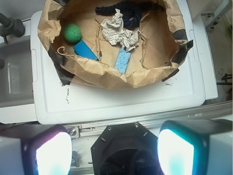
[request] The spot at pixel (203, 80) — depth? Answer in a sentence.
[reply] In this image, the depth of the spot at pixel (203, 80) is roughly 28.5 centimetres.
[request] From this vantage point, how far off is the white lid at (120, 98)? Answer in a sentence.
[reply] Along the camera's viewing axis, the white lid at (120, 98) is 28.3 centimetres out.
[request] What is the direct line distance between the blue block at (84, 49) and the white lid at (120, 98)? Answer in a sentence.
[reply] The Euclidean distance from the blue block at (84, 49) to the white lid at (120, 98) measures 13.9 centimetres.
[request] camera to the spot at pixel (189, 82) distance pls
Answer in a sentence.
[reply] The depth at the spot at pixel (189, 82) is 28.5 centimetres.
[request] please estimate depth for the blue block at (84, 49)
Answer in a sentence.
[reply] Along the camera's viewing axis, the blue block at (84, 49) is 27.3 centimetres out.
[request] camera to the spot at pixel (98, 120) distance pls
Answer in a sentence.
[reply] The camera sees the spot at pixel (98, 120) at a depth of 28.1 centimetres.
[request] How far back from the lens is the spot at pixel (74, 140)? Answer in a sentence.
[reply] From where the picture was taken, the spot at pixel (74, 140) is about 27.9 centimetres away.
